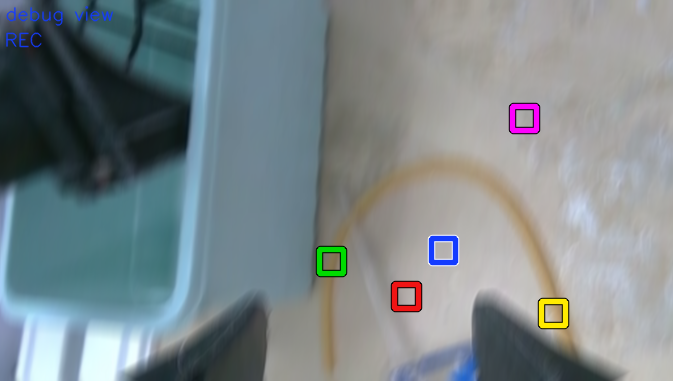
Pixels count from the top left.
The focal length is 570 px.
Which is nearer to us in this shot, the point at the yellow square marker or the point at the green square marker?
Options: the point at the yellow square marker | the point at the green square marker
the point at the yellow square marker
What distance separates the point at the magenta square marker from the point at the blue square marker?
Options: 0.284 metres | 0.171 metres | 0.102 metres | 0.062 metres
0.102 metres
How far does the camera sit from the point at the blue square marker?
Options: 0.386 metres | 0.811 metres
0.386 metres
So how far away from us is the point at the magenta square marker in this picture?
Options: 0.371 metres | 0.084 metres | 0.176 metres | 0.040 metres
0.371 metres
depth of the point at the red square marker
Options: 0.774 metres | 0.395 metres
0.395 metres
